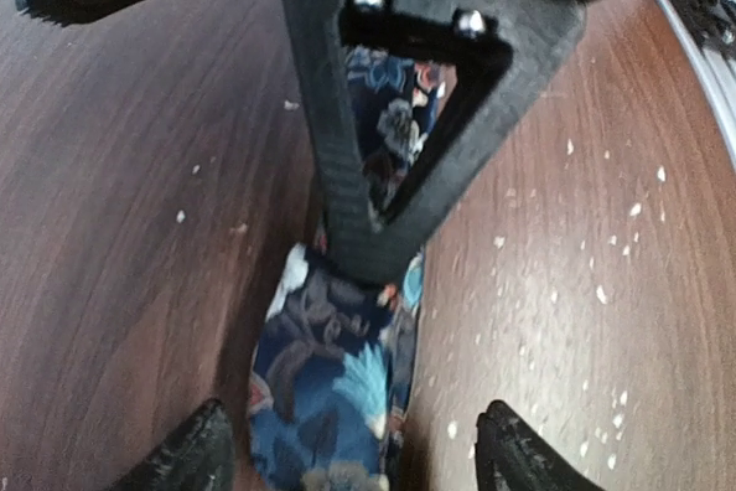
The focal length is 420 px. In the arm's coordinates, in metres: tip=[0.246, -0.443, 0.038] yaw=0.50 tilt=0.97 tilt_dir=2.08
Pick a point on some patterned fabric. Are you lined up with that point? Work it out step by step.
Patterned fabric: at (332, 372)
Going straight down, the gripper lands at: (354, 424)
Offset right in the picture ≈ -0.005 m
Offset up in the picture ≈ 0.012 m
Picture right, in the arm's axes = (cos(yaw), sin(yaw)) = (cos(0.50), sin(0.50)) = (0.878, 0.479)
Picture up, in the arm's axes = (-sin(yaw), cos(yaw)) = (-0.479, 0.878)
Move = offset right × picture right + offset up × picture up = -0.005 × (0.878, 0.479) + 0.012 × (-0.479, 0.878) = (-0.010, 0.008) m
Target = tip + move = (0.246, -0.443) + (-0.010, 0.008) = (0.236, -0.435) m
Distance to move = √((-0.010)² + 0.008²) = 0.013 m
Lined up (within 0.02 m)? 0.013 < 0.02, so yes
